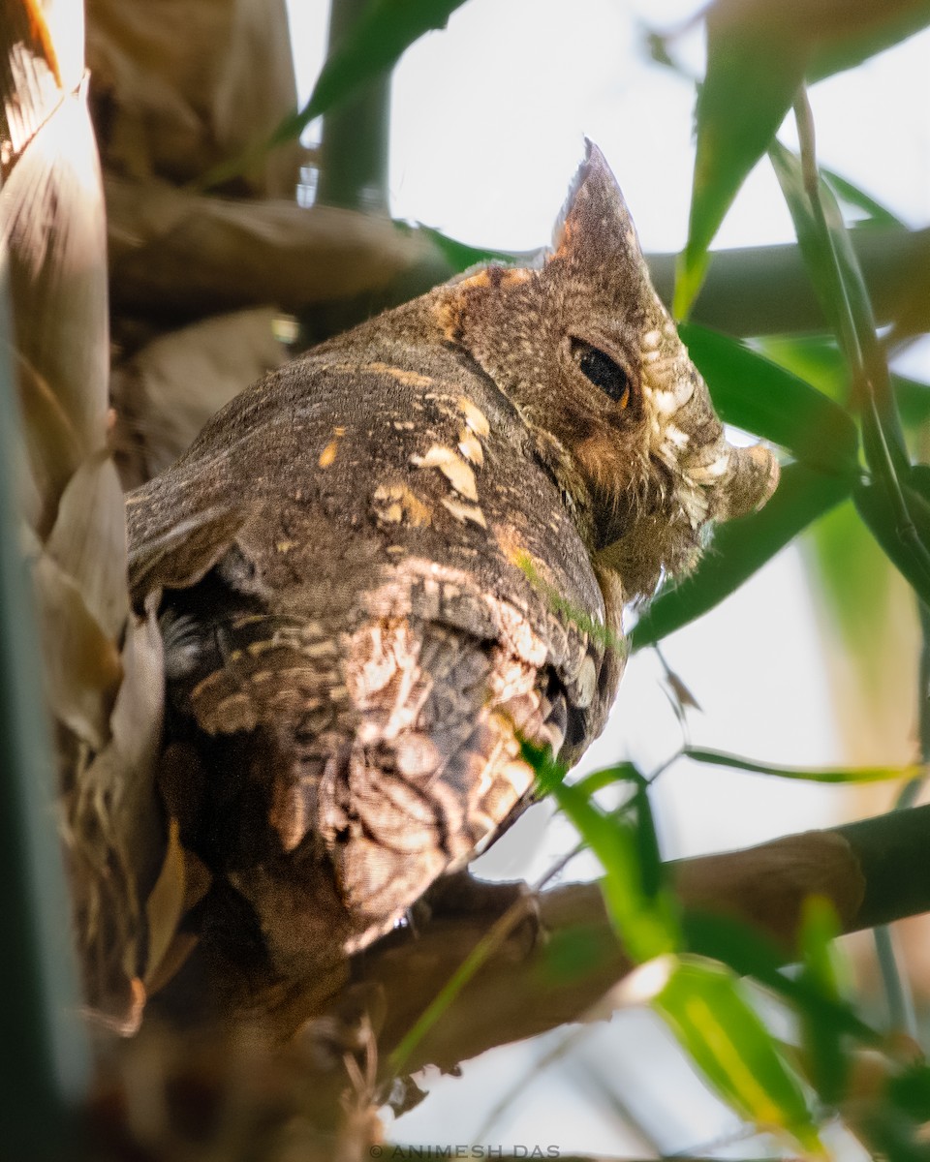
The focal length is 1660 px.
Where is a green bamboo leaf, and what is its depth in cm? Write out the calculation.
Position in the image: (843, 306)
Endpoints: (775, 140), (899, 469)
Apparent size = sqrt((899 - 775)^2 + (469 - 140)^2) = 352 px
Physical size: about 7.5 cm
Distance from the camera = focal length * physical size / apparent size = 1660 * 7.5 / 352 = 35.4 cm
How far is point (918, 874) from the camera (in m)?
0.369
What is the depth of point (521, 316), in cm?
45.8
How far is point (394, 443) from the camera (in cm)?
35.7
